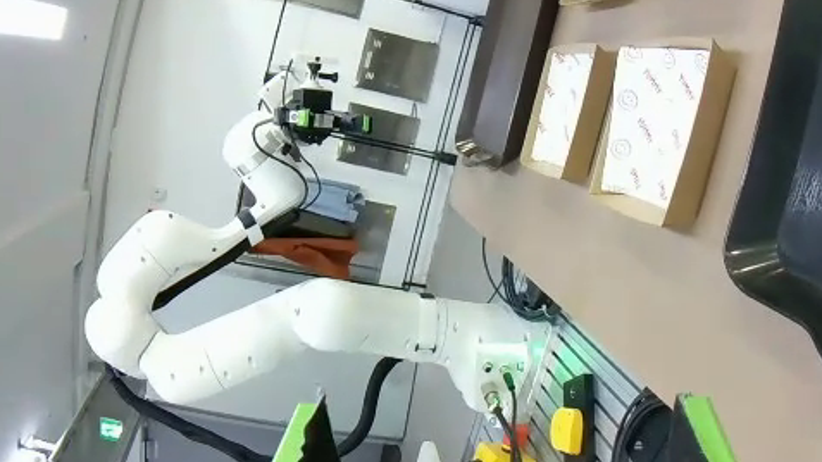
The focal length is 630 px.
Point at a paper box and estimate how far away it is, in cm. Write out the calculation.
Position in the image: (576, 85)
Edges: (551, 177), (586, 45)
Size in the image = sqrt((586 - 551)^2 + (177 - 45)^2) = 137 px
Actual size: about 15.0 cm
Depth = focal length * actual size / size in the image = 630 * 15.0 / 137 = 69.0 cm
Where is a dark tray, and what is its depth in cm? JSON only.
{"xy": [523, 12], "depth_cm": 86.6}
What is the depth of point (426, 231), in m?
4.60
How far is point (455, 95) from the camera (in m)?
4.33
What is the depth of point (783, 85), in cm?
35.0
